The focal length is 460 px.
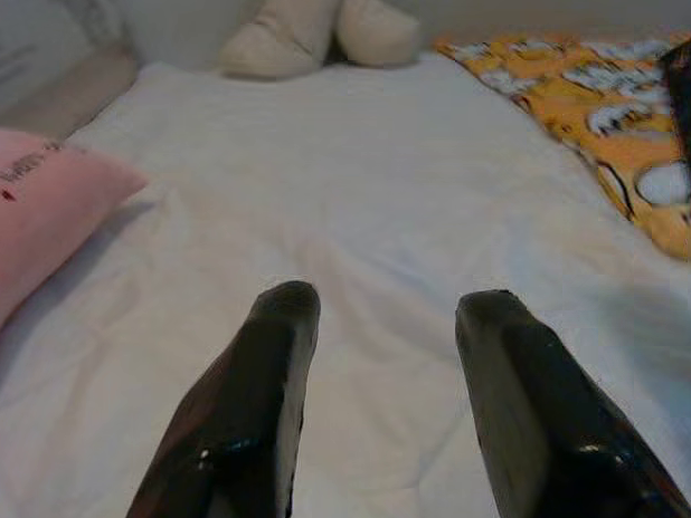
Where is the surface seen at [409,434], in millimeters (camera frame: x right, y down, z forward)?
(41, 111, 286)

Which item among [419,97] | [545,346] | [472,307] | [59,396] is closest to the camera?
[545,346]

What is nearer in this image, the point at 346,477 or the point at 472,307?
the point at 472,307

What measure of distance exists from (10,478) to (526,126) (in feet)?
2.398

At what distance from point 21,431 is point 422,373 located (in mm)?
269

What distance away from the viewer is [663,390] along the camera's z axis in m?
0.300

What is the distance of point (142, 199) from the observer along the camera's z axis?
1.840 feet

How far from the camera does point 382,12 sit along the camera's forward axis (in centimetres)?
100.1

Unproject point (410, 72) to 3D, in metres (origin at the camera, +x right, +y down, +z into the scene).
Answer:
(0.143, -0.409, 0.985)

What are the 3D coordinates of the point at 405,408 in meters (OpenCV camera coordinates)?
(0.040, 0.100, 0.301)

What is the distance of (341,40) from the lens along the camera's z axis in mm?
1053

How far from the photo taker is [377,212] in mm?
509

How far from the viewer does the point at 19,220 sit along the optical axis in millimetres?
357

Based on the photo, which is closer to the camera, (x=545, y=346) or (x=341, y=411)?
(x=545, y=346)

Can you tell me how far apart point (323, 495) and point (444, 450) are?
7.7 cm

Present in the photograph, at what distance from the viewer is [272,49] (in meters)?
0.986

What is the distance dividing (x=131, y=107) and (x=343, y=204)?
59.5 centimetres

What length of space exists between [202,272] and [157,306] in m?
0.055

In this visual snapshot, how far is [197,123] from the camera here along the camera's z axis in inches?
31.40

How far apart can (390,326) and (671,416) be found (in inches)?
7.65

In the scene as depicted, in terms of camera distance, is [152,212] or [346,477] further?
[152,212]

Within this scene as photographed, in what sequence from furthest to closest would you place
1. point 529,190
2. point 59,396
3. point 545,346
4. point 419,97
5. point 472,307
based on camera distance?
point 419,97 → point 529,190 → point 59,396 → point 472,307 → point 545,346

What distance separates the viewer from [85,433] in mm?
295
